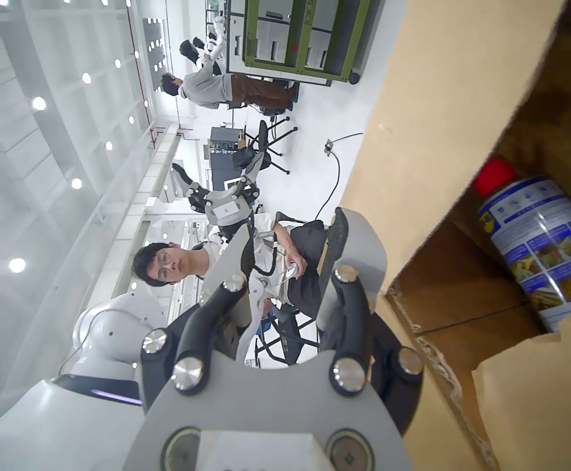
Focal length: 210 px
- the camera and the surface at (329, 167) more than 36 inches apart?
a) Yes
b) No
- a
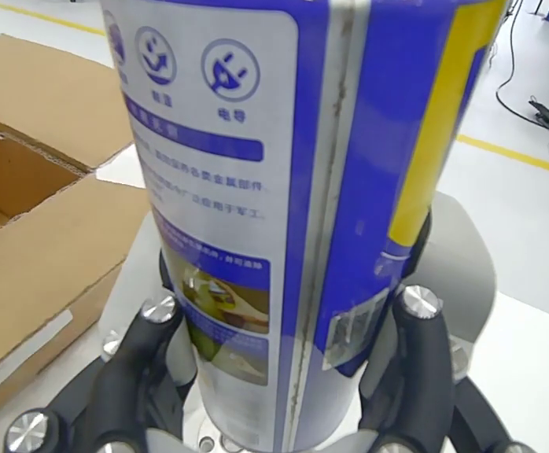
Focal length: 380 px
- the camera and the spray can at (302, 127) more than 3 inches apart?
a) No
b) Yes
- a
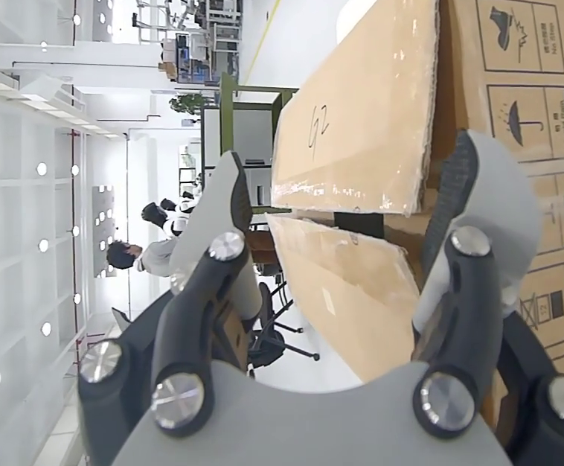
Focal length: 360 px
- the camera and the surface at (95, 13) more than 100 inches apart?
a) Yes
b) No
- a
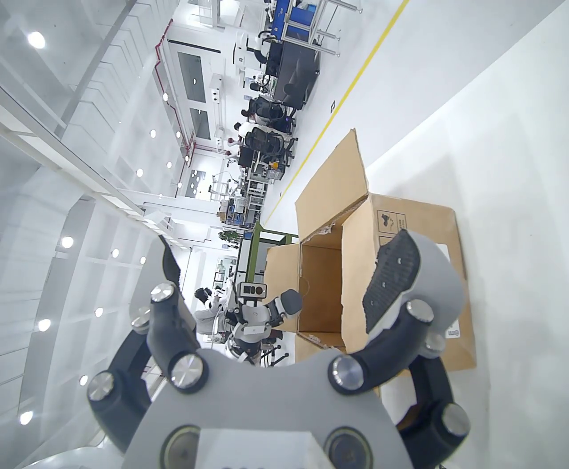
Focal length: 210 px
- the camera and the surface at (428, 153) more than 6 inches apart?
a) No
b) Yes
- b
